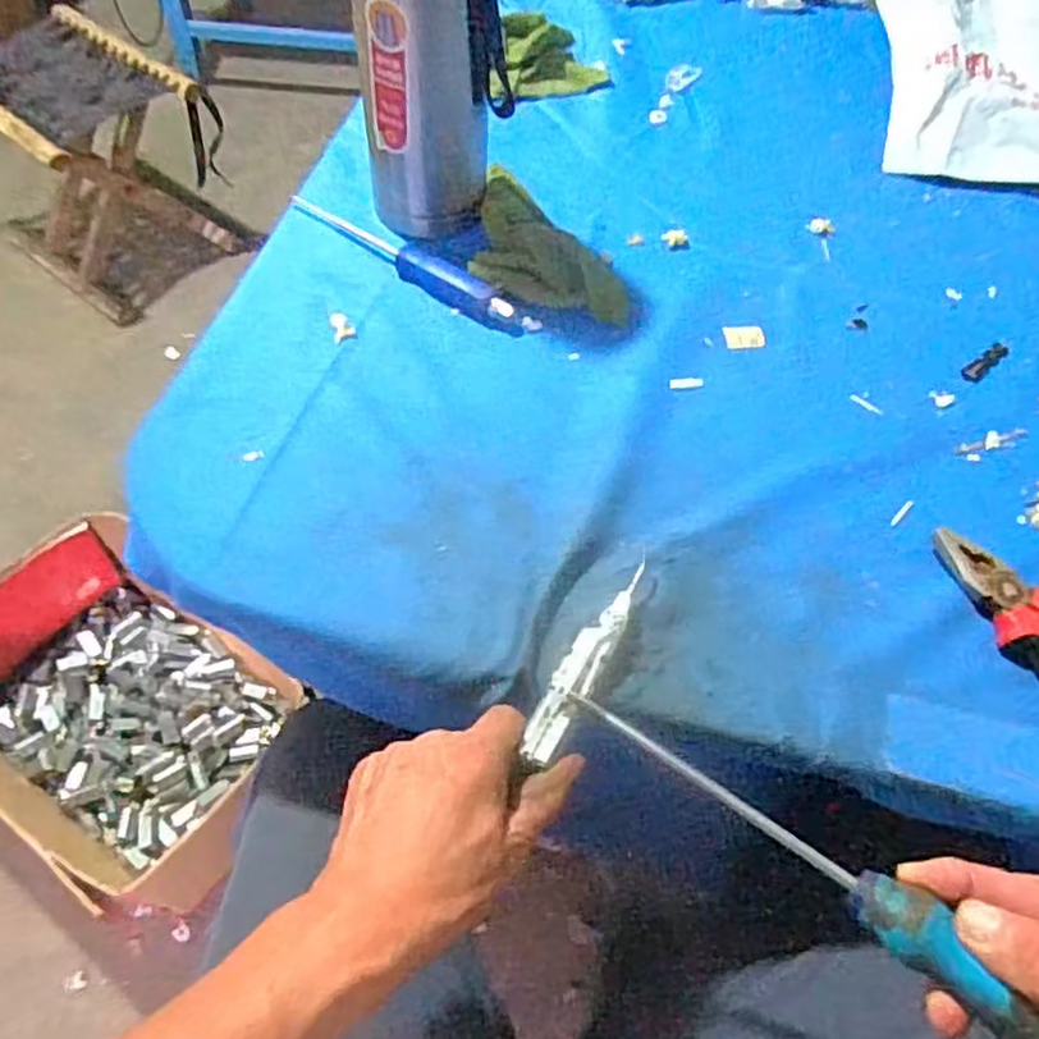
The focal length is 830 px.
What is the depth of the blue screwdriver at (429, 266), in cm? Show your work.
Edges: (298, 196), (527, 332)
Actual size across the line of sight ≈ 17.9 cm
Apparent size = √((527 − 298)² + (332 − 196)²) = 266 px
Distance from the camera = focal length × actual size / apparent size = 830 × 17.9 / 266 = 55.9 cm
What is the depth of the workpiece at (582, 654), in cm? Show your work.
Edges: (645, 563), (522, 764)
Actual size across the line of sight ≈ 11.5 cm
Apparent size = √((645 − 522)² + (764 − 563)²) = 236 px
Distance from the camera = focal length × actual size / apparent size = 830 × 11.5 / 236 = 40.4 cm
